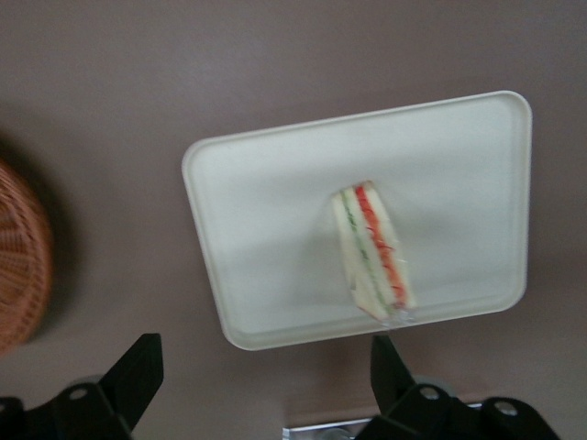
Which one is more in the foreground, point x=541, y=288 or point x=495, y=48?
point x=495, y=48
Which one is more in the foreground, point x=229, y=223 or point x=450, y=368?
point x=229, y=223
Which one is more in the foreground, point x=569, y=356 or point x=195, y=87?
point x=195, y=87
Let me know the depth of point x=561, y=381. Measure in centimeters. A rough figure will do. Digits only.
49
